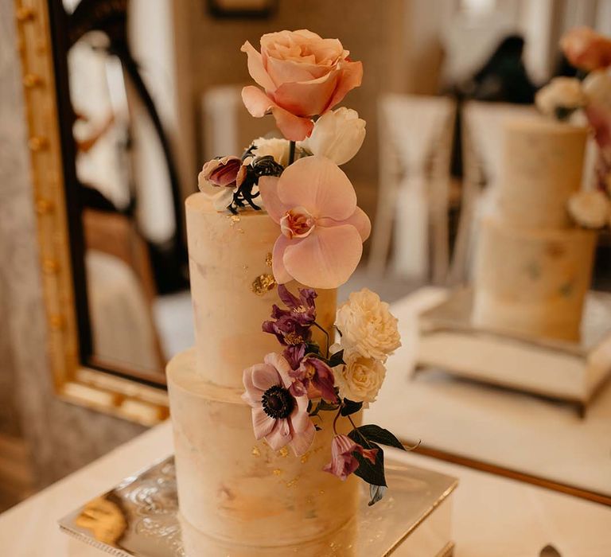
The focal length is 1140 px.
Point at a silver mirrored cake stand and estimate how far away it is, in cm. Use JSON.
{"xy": [364, 535], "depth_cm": 103.6}
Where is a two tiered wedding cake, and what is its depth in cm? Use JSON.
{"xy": [286, 297], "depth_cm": 90.5}
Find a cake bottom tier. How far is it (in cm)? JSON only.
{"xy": [248, 470], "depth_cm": 97.6}
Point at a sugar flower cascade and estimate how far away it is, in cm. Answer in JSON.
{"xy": [309, 252], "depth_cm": 89.0}
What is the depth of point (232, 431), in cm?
96.9
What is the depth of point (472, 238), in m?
1.476
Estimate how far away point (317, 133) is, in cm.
90.7
